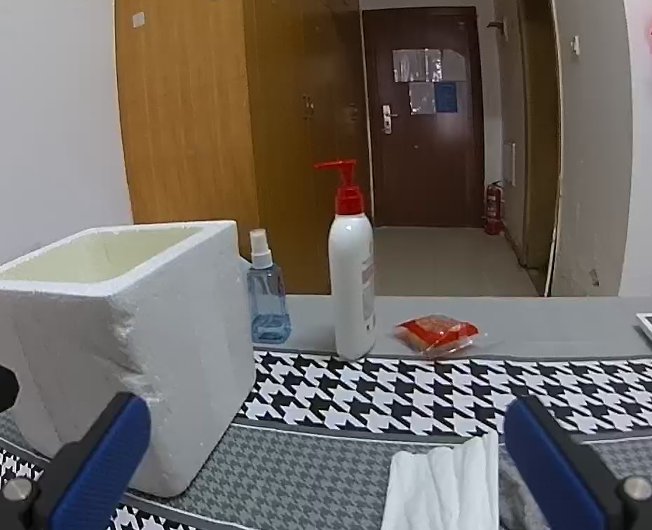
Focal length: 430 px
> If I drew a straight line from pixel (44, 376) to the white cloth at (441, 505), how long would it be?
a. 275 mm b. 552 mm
a.
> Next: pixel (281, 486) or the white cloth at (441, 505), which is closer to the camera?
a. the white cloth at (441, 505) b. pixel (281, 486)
a.
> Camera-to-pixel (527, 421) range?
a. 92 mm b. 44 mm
a.
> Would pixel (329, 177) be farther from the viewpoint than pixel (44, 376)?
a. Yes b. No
a.
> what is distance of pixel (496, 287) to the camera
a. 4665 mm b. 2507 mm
b.
